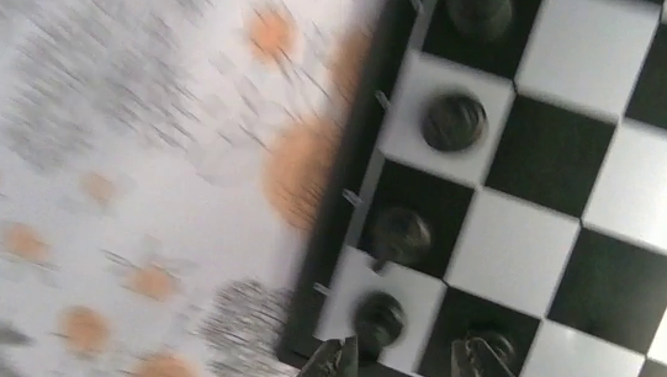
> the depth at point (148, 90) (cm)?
20.4 cm.
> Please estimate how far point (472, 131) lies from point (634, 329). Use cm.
7.6 cm.
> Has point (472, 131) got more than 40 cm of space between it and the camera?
No.
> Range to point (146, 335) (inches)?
8.5 in.
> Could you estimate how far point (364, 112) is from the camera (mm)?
165 mm.
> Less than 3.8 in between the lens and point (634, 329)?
No.
